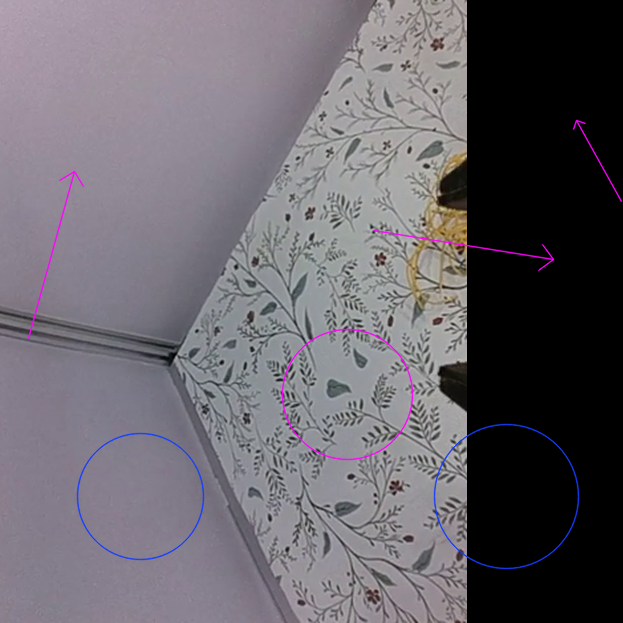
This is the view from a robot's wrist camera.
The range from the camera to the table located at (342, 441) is 416 millimeters.
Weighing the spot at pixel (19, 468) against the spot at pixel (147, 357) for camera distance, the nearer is the spot at pixel (19, 468).
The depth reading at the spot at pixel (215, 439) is 581 millimeters.
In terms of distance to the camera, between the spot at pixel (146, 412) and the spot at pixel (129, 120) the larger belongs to the spot at pixel (146, 412).
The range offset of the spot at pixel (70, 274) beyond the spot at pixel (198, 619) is 234 millimeters.
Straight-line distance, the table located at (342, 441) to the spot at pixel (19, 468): 344 millimeters.
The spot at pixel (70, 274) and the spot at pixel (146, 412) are 227 millimeters apart.
